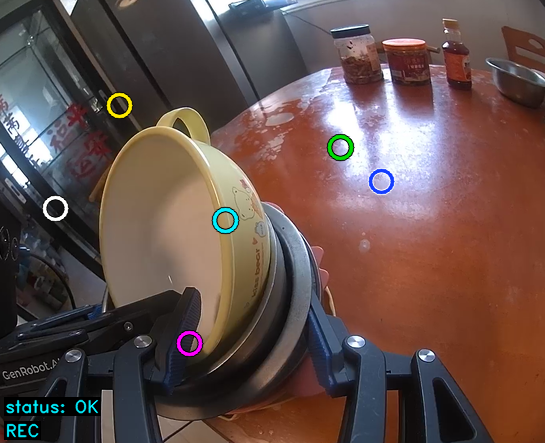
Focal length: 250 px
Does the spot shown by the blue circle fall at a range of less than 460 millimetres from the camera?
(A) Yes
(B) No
A
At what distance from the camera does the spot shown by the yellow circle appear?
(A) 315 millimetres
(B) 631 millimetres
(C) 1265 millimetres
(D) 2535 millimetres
C
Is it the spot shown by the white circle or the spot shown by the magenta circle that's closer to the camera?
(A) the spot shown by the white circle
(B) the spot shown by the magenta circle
B
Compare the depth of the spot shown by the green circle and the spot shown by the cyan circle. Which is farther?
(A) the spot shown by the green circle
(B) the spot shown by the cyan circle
A
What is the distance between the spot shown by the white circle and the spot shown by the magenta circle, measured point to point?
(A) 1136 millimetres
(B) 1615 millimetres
B
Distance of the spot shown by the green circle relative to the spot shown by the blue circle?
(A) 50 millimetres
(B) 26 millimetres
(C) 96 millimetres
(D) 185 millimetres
C
